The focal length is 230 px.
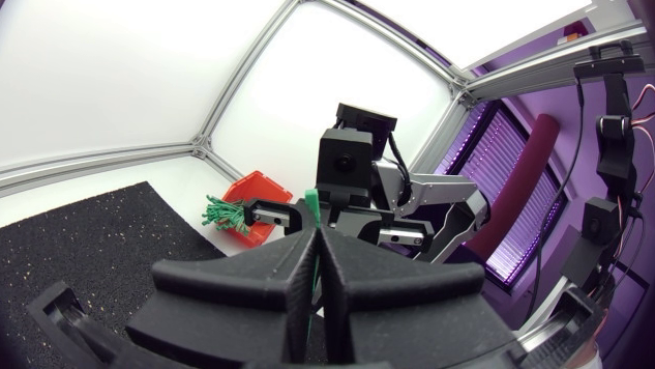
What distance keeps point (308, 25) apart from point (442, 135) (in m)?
0.620

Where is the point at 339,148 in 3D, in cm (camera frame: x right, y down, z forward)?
(1.0, -2.8, 18.6)

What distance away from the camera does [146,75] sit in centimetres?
38.8

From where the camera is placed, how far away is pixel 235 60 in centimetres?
69.7

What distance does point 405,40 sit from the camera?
2.191 feet

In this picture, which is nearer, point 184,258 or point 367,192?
point 367,192

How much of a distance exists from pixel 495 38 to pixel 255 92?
31.07 inches

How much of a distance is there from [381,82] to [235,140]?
570mm

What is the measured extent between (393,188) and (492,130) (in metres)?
2.805

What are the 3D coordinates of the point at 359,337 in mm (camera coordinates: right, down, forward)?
(6, 26, 33)

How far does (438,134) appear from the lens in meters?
0.732

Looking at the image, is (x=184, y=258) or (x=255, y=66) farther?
(x=255, y=66)

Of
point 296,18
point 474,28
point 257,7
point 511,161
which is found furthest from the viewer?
point 511,161

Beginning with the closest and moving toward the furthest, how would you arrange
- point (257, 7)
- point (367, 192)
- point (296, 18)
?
point (367, 192) → point (257, 7) → point (296, 18)

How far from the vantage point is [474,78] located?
1.964ft

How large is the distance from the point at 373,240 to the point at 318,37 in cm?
78.4

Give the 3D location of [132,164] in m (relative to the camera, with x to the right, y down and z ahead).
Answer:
(-0.525, -0.044, 0.474)

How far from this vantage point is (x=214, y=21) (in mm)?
469

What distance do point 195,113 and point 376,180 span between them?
71.0cm

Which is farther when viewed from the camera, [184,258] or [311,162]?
[311,162]

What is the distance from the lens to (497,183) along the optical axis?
2.370m

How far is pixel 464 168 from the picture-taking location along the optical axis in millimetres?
2385

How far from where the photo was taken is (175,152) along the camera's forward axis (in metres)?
0.660
